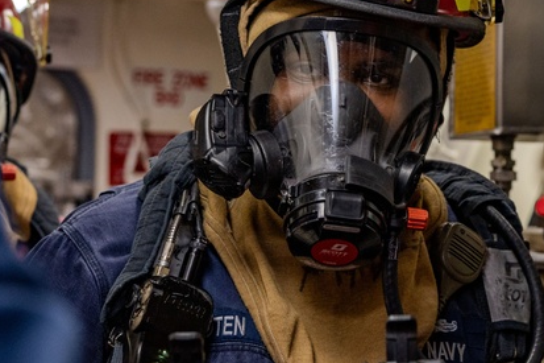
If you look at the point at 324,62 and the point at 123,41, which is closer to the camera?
the point at 324,62

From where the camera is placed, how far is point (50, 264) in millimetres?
2027

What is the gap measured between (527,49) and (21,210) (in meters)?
1.72

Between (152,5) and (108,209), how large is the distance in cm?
618

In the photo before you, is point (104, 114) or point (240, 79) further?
point (104, 114)

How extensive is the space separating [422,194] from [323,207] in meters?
0.36

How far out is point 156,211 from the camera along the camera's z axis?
1977mm

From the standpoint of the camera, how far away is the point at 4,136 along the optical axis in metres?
3.46

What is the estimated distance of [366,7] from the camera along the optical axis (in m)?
1.90

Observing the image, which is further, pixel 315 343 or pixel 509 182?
pixel 509 182

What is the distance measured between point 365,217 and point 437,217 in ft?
1.04

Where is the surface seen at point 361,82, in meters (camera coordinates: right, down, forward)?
(0.15, -0.17, 1.95)

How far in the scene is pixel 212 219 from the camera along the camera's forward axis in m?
2.00

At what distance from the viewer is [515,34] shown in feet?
9.23

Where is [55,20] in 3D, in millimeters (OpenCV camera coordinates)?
(-1413, -1063, 7786)

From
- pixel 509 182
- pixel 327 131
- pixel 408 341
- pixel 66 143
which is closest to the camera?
pixel 408 341

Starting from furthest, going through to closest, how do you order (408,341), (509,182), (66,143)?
(66,143) > (509,182) > (408,341)

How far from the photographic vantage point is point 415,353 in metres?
1.62

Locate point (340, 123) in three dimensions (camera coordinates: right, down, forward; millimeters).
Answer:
(113, -96, 1924)

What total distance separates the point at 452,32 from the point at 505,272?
443 mm

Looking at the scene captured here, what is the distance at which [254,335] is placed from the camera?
1929mm

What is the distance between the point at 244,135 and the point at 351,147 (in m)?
0.18

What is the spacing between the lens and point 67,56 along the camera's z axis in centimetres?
786
